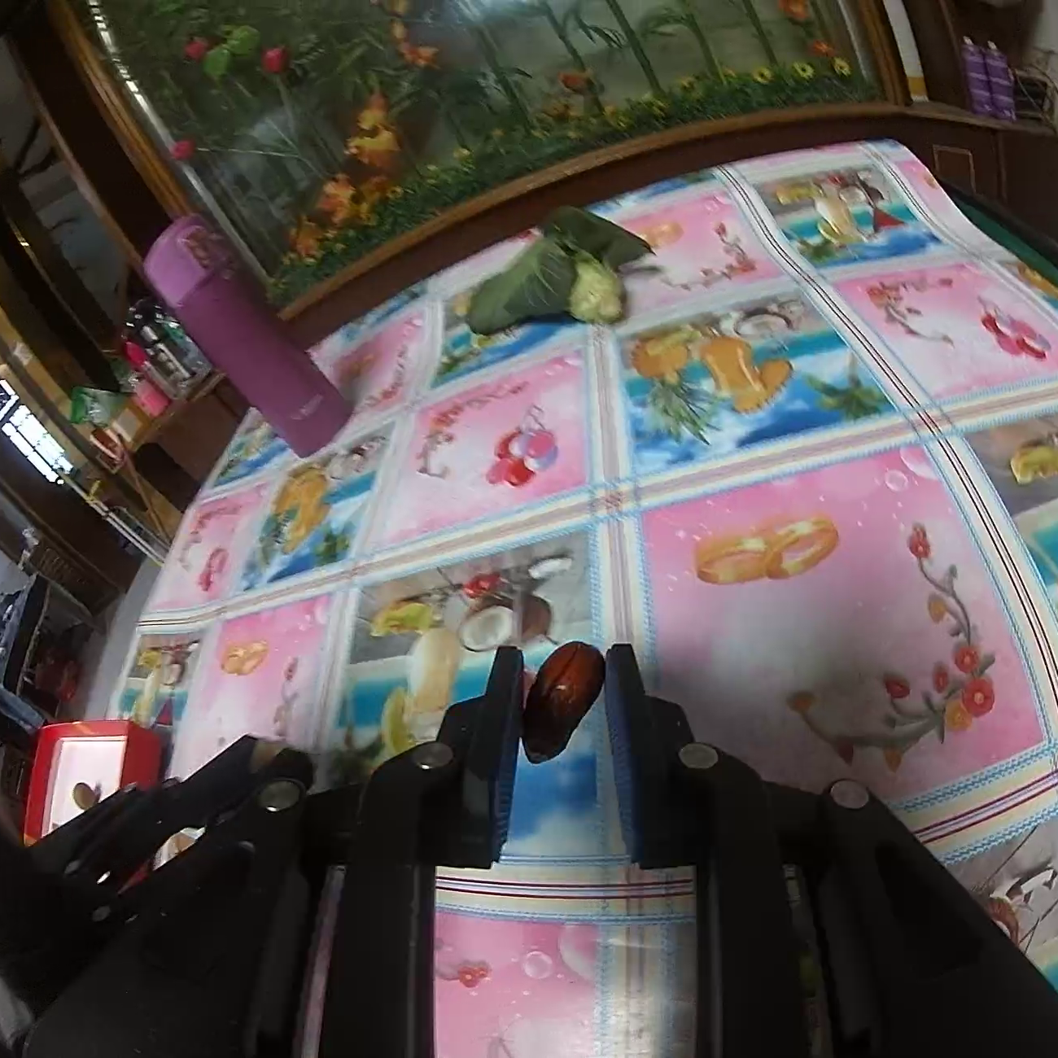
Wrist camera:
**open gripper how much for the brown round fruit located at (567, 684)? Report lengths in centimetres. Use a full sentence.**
The brown round fruit located at (567, 684) is approximately 1.4 cm in width.

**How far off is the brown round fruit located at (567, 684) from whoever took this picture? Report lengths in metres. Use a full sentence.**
Seen from the camera, the brown round fruit located at (567, 684) lies at a depth of 0.114 m.

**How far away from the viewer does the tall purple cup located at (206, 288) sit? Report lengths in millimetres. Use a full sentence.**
The tall purple cup located at (206, 288) lies at roughly 259 mm from the camera.

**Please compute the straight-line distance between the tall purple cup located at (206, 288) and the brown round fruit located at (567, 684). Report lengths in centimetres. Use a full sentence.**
The tall purple cup located at (206, 288) and the brown round fruit located at (567, 684) sit about 36.2 cm from each other.

